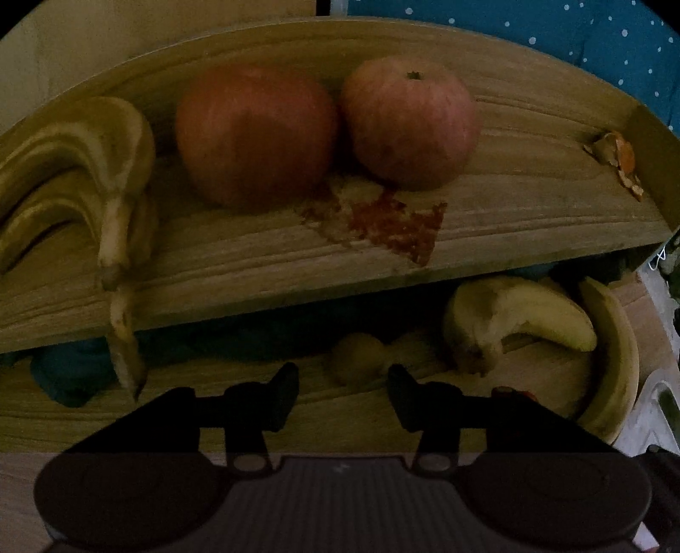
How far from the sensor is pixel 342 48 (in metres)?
0.122

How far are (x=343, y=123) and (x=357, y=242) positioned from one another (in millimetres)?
52

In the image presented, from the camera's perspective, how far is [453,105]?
105mm

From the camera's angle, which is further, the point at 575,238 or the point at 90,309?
the point at 575,238

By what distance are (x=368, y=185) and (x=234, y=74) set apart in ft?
0.263

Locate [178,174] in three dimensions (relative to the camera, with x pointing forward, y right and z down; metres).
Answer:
(0.140, -0.085, -0.064)

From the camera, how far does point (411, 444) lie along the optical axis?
0.502 ft

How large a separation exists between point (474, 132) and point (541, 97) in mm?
117

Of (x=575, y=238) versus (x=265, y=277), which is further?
(x=575, y=238)

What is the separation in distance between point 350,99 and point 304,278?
0.076m

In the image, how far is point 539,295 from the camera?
6.09 inches

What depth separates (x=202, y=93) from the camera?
0.093 m

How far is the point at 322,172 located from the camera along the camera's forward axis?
126 mm

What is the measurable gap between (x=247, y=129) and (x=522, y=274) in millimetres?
171

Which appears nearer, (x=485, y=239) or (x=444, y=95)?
(x=444, y=95)

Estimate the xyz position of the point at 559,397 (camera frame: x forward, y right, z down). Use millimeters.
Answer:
(163, 143, 67)

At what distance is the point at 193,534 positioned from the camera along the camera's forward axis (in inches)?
1.41

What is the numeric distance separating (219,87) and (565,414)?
0.840ft

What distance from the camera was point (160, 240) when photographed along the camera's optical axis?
0.125 meters

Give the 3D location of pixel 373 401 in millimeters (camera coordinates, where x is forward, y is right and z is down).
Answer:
(164, 17, 57)

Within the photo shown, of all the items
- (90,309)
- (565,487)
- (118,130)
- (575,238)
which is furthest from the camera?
(575,238)

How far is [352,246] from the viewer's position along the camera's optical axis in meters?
0.129

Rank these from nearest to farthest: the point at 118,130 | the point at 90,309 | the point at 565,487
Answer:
the point at 565,487
the point at 118,130
the point at 90,309
